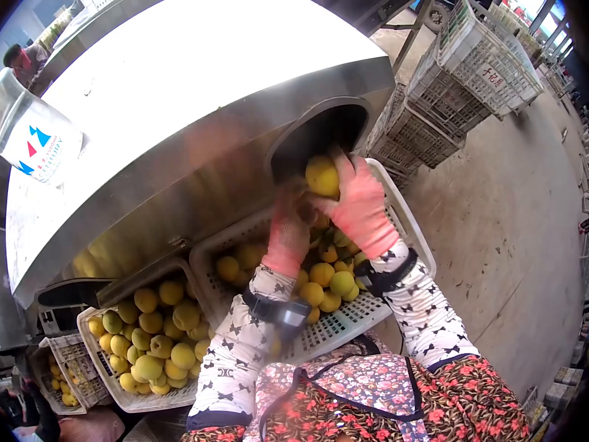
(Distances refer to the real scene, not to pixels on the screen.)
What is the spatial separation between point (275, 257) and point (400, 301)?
0.687 ft

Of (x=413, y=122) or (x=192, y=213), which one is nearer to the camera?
(x=192, y=213)

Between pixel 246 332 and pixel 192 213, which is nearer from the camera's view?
pixel 246 332

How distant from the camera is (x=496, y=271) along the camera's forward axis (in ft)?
6.738

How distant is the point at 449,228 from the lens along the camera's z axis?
1.932 m

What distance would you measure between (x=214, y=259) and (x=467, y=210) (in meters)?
2.559

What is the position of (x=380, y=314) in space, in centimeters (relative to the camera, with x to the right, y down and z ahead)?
(20.4, 22.1, 47.8)

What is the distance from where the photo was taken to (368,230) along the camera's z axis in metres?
0.309

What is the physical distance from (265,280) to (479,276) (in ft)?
9.276

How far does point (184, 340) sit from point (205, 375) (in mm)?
332

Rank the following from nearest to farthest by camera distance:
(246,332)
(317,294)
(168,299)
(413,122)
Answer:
1. (246,332)
2. (168,299)
3. (317,294)
4. (413,122)

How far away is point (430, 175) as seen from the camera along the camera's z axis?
6.481 ft

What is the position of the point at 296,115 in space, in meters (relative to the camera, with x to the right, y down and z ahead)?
(0.003, -0.127, 0.251)

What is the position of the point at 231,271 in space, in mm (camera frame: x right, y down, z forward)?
(-172, 140, 595)

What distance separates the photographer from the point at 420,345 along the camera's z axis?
0.274 meters

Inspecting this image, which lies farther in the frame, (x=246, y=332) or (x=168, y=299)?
(x=168, y=299)

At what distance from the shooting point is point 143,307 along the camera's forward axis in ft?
1.582

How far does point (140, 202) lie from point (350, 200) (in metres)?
0.274

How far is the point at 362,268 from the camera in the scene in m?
0.377

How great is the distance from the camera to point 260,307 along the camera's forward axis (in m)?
0.318

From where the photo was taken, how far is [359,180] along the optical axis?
0.994 feet

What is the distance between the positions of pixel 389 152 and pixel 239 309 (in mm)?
1435

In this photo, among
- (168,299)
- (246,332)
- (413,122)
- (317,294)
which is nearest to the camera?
(246,332)
